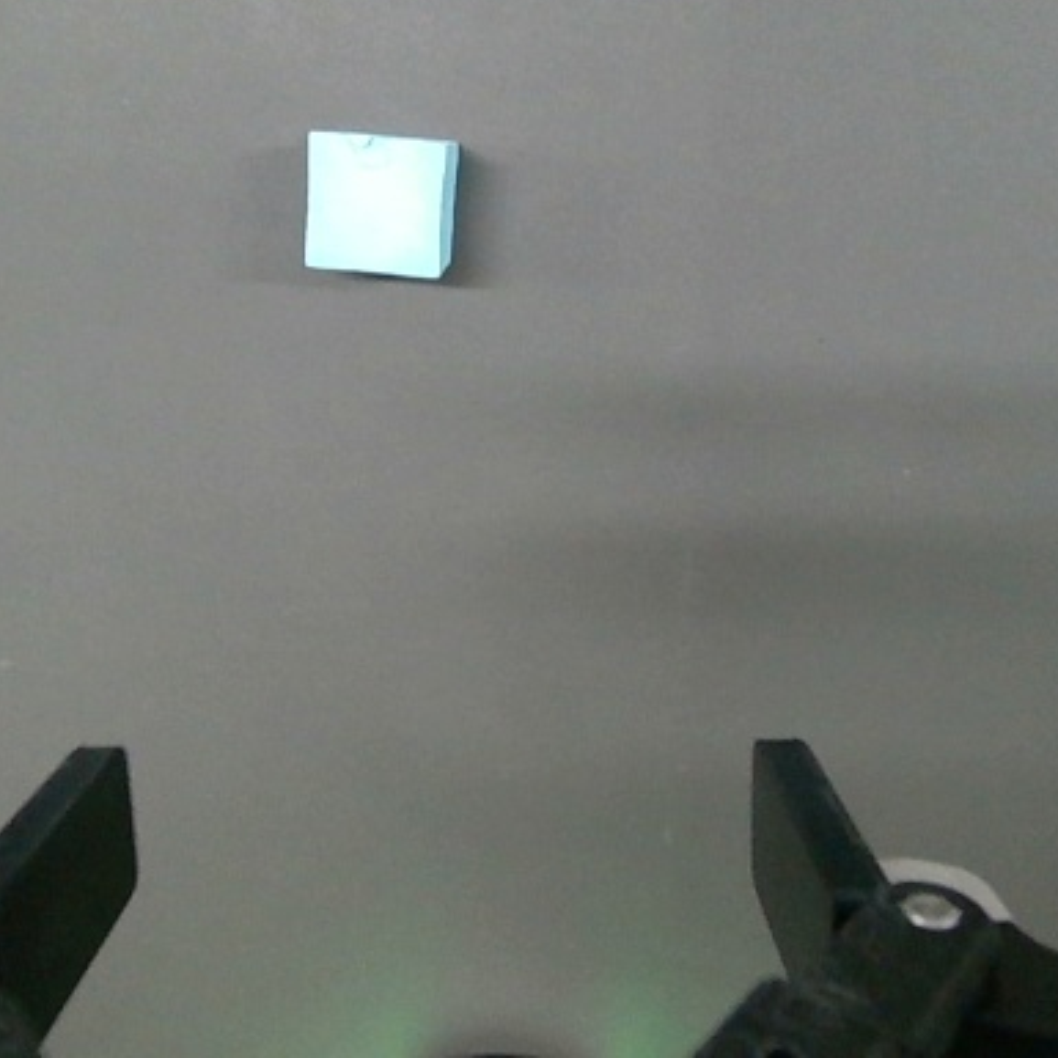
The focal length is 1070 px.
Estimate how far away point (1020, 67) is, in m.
0.496
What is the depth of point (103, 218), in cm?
52.9
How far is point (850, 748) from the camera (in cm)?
58.9
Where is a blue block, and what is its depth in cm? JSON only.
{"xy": [380, 212], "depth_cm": 47.8}
